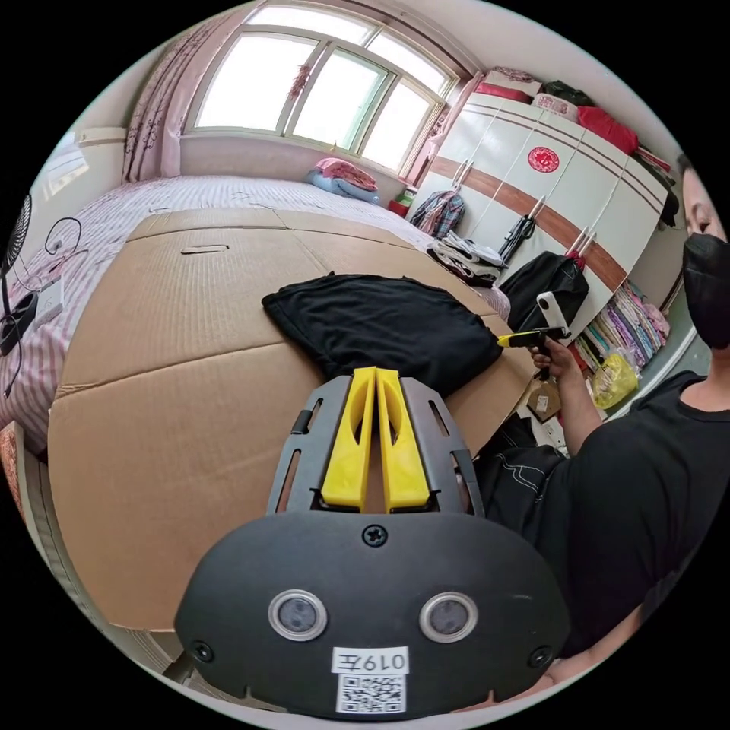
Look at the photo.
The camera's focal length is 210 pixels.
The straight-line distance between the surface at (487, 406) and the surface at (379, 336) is 283 mm.
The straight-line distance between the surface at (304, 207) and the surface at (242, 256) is 1031 mm.
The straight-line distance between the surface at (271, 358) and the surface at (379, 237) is 1040 mm.
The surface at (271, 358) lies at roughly 295 mm from the camera.
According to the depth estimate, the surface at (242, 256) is 454 mm from the camera.
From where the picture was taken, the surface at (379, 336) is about 398 mm away.
